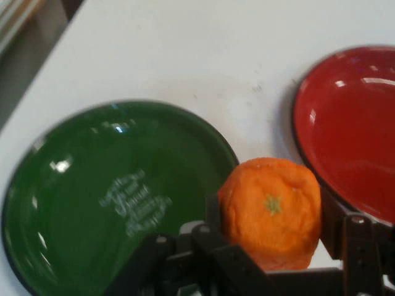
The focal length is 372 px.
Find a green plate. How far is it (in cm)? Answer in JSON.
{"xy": [74, 204], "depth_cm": 37.2}
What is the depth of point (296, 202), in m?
0.162
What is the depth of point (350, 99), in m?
0.449
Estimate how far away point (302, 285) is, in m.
0.106
